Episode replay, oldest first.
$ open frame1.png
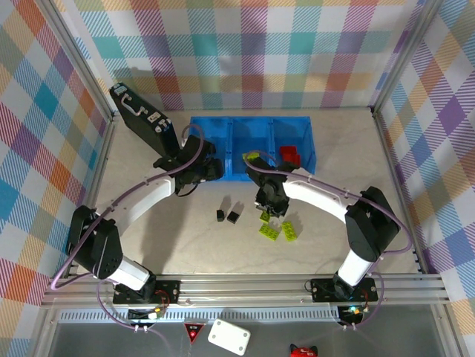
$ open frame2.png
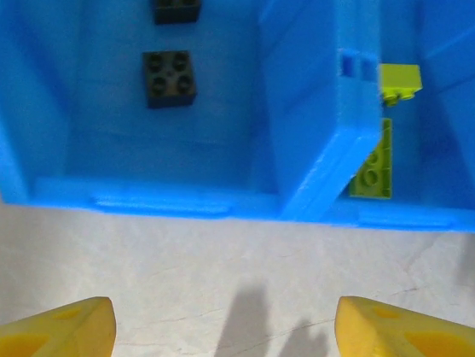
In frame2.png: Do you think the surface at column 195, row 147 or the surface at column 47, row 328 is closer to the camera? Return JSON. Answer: {"value": "surface at column 47, row 328"}
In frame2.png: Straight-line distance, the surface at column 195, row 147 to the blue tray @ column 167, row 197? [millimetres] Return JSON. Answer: {"value_mm": 71}
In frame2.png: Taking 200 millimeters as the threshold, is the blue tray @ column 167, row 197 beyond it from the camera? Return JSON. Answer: {"value": false}
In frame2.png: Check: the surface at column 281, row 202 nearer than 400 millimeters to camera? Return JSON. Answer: {"value": true}
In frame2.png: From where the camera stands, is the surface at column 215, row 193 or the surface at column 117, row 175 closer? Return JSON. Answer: {"value": "surface at column 215, row 193"}
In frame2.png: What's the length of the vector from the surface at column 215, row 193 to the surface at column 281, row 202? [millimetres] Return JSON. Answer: {"value_mm": 38}
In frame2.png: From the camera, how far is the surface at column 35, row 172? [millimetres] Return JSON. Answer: {"value_mm": 158}
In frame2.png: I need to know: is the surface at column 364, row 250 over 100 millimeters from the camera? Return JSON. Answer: {"value": true}
